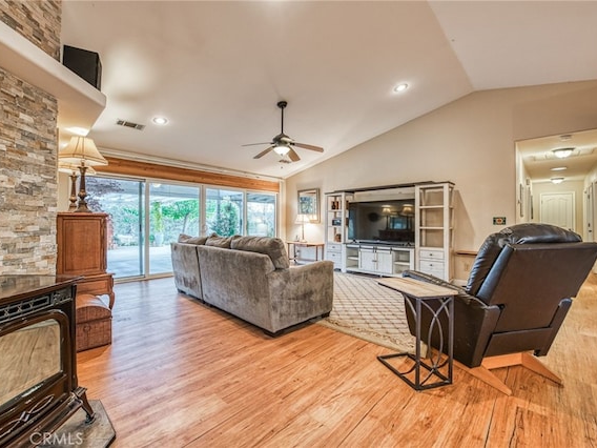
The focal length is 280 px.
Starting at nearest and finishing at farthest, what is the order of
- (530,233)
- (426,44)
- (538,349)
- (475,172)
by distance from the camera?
(530,233) < (538,349) < (426,44) < (475,172)

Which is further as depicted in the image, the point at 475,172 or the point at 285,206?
the point at 285,206

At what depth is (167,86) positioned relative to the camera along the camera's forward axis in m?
3.59

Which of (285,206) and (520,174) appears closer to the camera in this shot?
(520,174)

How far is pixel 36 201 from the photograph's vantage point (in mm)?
1894

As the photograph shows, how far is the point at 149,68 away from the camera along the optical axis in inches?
126

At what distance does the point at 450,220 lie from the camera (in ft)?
17.4

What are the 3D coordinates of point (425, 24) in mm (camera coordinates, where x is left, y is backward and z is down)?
(-1406, -3203, -2222)

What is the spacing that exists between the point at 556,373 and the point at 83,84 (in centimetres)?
426

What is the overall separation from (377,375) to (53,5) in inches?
149

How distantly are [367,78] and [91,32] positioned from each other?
3279mm

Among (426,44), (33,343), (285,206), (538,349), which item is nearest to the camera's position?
(33,343)

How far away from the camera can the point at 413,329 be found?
2536 mm

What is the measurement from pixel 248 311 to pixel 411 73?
3.94 m

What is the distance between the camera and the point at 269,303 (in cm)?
278

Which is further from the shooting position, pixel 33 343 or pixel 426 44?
pixel 426 44

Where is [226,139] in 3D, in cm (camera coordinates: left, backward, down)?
(140, -541, -163)

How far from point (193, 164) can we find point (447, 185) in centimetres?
523

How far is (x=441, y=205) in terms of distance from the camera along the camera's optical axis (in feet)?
17.8

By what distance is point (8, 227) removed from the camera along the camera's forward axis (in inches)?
67.6

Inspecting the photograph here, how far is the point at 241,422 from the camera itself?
5.41ft

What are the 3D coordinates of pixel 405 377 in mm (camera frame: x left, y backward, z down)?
(-794, -2145, 1146)

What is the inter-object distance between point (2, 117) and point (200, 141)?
3771 mm
